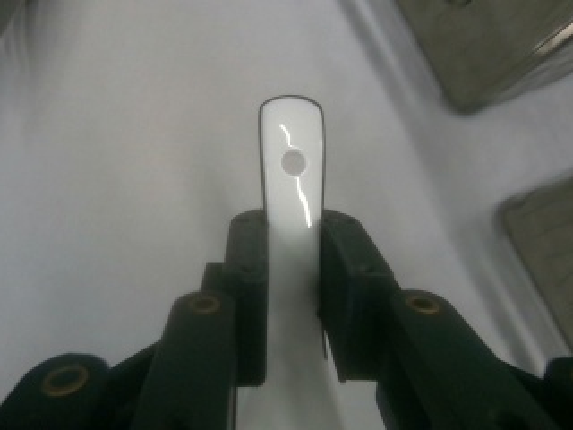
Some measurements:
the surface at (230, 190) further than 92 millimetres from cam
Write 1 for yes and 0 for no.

1

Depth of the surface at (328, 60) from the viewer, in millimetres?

I'd say 184 millimetres.

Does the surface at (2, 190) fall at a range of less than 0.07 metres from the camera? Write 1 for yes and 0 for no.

0

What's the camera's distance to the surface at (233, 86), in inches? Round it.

That's 7 inches.

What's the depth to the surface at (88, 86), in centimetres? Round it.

17 centimetres, roughly.

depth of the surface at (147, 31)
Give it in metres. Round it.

The depth is 0.18 metres.

